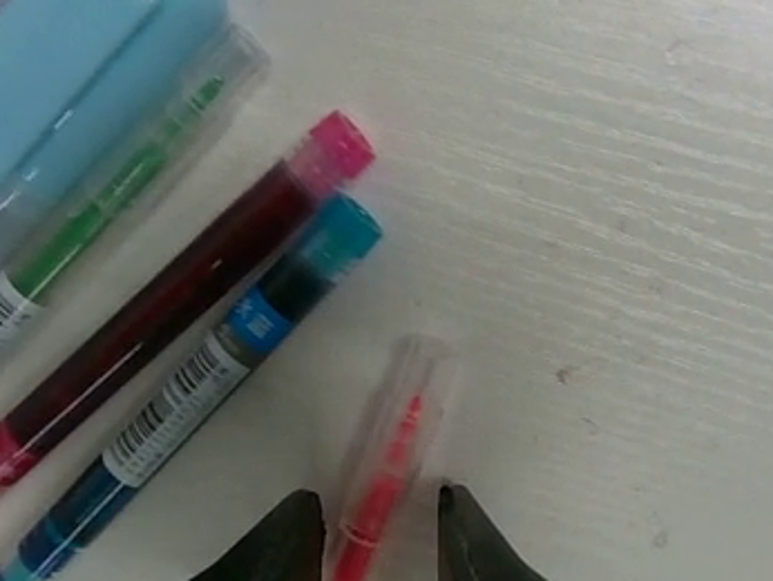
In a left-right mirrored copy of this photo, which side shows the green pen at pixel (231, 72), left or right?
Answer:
right
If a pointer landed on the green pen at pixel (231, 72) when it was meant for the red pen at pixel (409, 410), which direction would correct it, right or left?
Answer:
right
